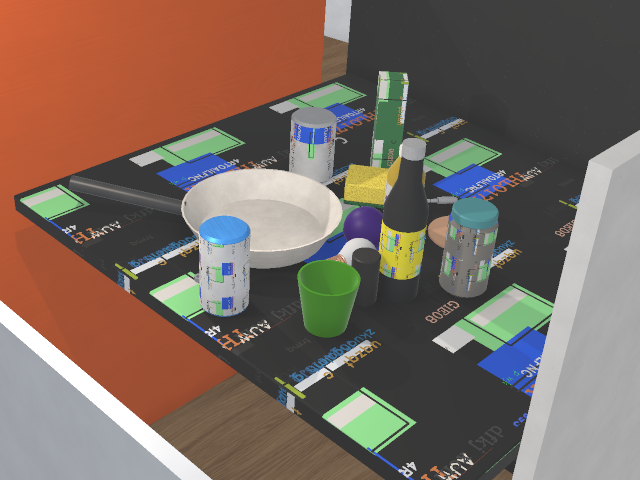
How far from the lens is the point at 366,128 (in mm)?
1740

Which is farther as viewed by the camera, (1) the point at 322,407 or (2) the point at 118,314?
(2) the point at 118,314

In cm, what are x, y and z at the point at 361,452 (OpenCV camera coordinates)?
(4.7, 24.2, 106.2)

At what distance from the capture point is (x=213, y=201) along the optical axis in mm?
1456

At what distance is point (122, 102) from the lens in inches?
65.83

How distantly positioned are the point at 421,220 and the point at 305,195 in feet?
0.989

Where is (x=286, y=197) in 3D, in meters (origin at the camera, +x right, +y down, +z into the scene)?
(-0.053, -0.068, 1.487)

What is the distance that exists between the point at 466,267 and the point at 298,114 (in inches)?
16.48

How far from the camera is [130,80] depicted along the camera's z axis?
1.664 m

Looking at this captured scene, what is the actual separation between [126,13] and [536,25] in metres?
0.706

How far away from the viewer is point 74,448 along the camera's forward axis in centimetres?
98.6

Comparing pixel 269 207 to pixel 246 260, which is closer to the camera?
pixel 246 260

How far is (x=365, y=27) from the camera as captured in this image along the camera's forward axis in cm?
188.5

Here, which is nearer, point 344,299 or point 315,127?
point 344,299

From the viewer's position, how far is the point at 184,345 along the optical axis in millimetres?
2091

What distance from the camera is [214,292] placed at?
121.2 centimetres

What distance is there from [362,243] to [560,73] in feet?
1.801
